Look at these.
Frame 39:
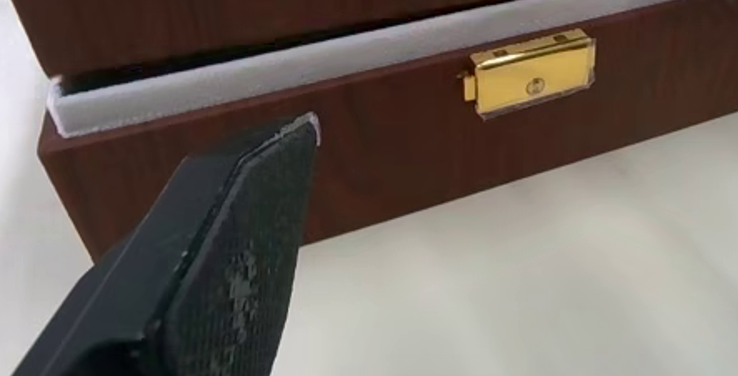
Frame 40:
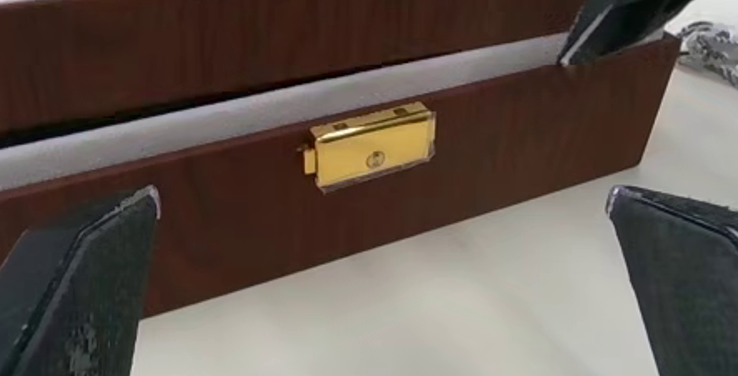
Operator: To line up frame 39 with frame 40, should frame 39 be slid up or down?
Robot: down
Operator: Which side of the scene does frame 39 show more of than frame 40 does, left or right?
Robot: left
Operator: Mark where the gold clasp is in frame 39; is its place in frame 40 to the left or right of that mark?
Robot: left
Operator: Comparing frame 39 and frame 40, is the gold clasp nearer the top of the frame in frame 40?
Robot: no
